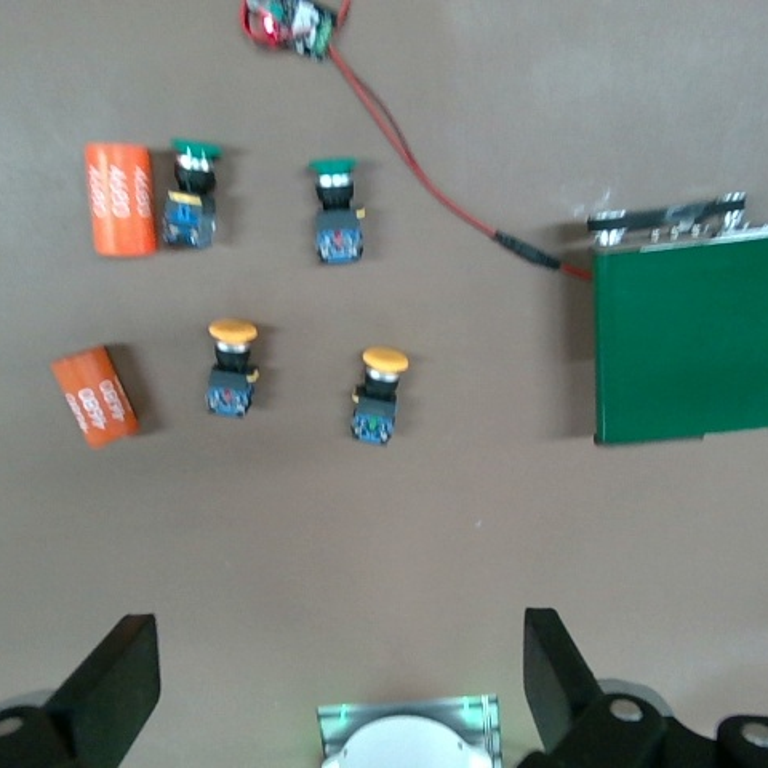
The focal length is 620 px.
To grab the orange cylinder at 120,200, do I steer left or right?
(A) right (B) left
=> (B)
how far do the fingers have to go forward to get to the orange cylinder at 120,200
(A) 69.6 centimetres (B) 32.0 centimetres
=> (B)
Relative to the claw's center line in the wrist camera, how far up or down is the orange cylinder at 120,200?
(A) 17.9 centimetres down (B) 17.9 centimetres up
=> (B)
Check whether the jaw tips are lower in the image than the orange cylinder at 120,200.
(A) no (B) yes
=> (B)
